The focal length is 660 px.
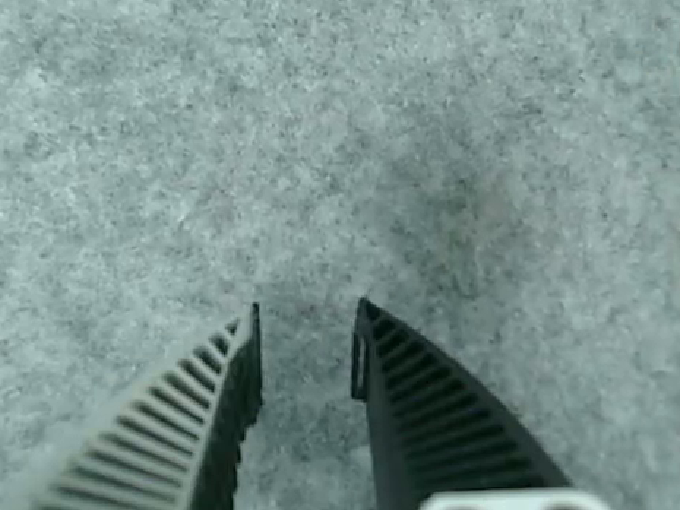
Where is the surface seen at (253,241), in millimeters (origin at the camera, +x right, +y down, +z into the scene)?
(-19, -3, 143)

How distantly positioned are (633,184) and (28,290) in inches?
5.45

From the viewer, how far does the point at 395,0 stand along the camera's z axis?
0.150 meters

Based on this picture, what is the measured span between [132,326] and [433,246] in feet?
0.223

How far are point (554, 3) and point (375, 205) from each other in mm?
67

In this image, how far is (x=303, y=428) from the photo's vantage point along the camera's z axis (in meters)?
0.145

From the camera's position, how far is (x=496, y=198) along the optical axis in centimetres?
15.6

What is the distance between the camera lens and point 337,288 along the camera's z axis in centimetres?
14.7

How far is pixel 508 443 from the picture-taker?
0.089 metres

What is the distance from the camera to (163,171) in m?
0.138

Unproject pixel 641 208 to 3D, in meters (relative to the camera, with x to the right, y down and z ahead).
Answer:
(0.073, -0.011, 0.163)

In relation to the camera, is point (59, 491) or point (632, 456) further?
point (632, 456)

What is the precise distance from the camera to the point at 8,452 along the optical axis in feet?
0.429

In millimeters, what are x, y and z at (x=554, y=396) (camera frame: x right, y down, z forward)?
(50, 33, 159)

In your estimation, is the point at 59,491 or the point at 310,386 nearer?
the point at 59,491

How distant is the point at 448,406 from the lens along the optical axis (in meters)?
0.096

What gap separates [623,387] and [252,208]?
0.321 ft

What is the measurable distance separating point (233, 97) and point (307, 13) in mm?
26

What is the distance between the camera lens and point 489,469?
3.36 inches

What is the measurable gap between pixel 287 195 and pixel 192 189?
0.067 feet
